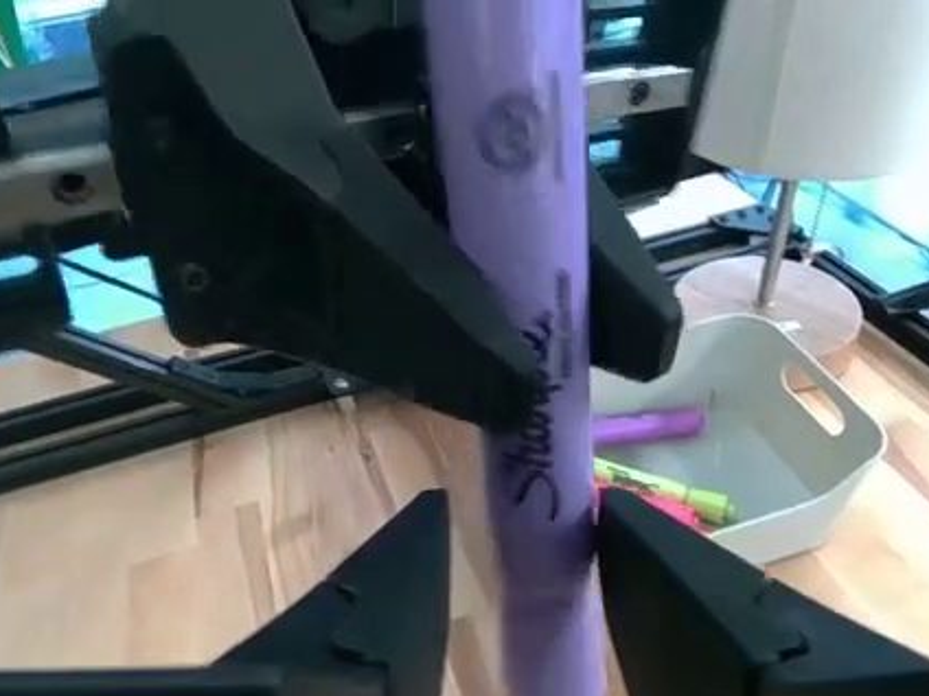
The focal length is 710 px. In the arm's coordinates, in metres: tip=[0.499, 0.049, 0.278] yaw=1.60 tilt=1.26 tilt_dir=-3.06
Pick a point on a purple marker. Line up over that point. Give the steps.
Purple marker: pixel (505, 42)
Spot straight below the gripper: (528, 514)
Offset right in the image ≈ 0.004 m
Offset up in the image ≈ 0.012 m
Image right, in the arm's axes = (cos(yaw), sin(yaw)) = (cos(1.60), sin(1.60)) = (-0.029, 1.000)
Image up, in the arm's axes = (-sin(yaw), cos(yaw)) = (-1.000, -0.029)
Move = offset right · image right + offset up · image up = 0.004 · (-0.029, 1.000) + 0.012 · (-1.000, -0.029) = (-0.012, 0.004) m
New position = tip + move = (0.499, 0.049) + (-0.012, 0.004) = (0.487, 0.053) m
Length of the move = √((-0.012)² + 0.004²) = 0.013 m
Lined up to begin with (within 0.02 m)? 0.013 < 0.02, so yes
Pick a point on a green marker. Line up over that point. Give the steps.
Green marker: pixel (708, 502)
Spot straight below the gripper: (528, 514)
Offset right in the image ≈ 0.103 m
Offset up in the image ≈ 0.221 m
Image right, in the arm's axes = (cos(yaw), sin(yaw)) = (cos(1.60), sin(1.60)) = (-0.029, 1.000)
Image up, in the arm's axes = (-sin(yaw), cos(yaw)) = (-1.000, -0.029)
Move = offset right · image right + offset up · image up = 0.103 · (-0.029, 1.000) + 0.221 · (-1.000, -0.029) = (-0.224, 0.097) m
New position = tip + move = (0.499, 0.049) + (-0.224, 0.097) = (0.275, 0.146) m
Length of the move = √((-0.224)² + 0.097²) = 0.244 m
Lined up to begin with (within 0.02 m)? 0.244 ≥ 0.02, so no
